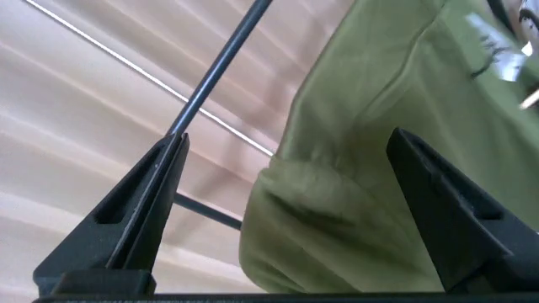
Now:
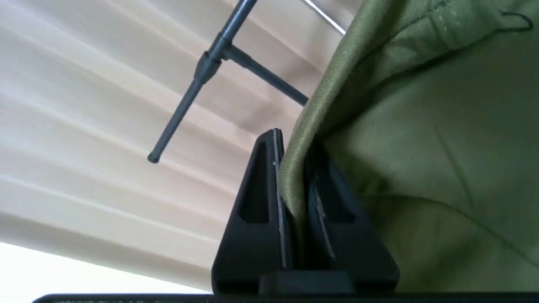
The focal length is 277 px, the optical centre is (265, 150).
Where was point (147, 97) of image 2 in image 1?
[51, 226]
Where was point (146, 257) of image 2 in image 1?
out of view
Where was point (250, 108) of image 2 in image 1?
[174, 220]
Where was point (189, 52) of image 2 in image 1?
[104, 175]
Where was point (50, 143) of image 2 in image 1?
out of view
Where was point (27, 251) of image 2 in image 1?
out of view
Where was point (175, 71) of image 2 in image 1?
[88, 195]
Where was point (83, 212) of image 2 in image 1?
out of view
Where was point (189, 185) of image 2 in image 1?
out of view
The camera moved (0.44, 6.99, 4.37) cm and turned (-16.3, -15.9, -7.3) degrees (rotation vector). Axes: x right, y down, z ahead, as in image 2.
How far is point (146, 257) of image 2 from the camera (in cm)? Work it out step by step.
Same point in image 1: out of view, so can't triangulate
Estimated depth ≈ 119.0 cm
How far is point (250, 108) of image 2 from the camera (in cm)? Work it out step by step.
Same point in image 1: (174, 220)
Lens distortion: small
Without the rotation = (174, 220) rotated by (16.3, 15.9, 7.3) degrees = (253, 132)
Disparity in y = 132 - 108 = 24 px
Pixels from centre = 132 - 150 = -18 px
Depth = (focal length × move down - pixels from centre × move ahead) / disparity = (277 × 6.99 - (-18) × 4.37) / 24 = (1936.23 - (-78.66)) / 24 = 2014.89 / 24 = 84.0 cm
